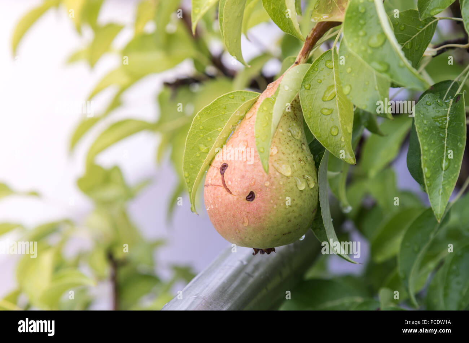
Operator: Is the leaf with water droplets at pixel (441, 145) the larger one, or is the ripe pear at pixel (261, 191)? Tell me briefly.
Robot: It's the ripe pear.
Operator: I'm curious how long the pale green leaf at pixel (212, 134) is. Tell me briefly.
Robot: Around 7.0 cm, longest side.
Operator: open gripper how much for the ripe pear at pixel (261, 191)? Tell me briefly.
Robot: Roughly 5.8 cm.
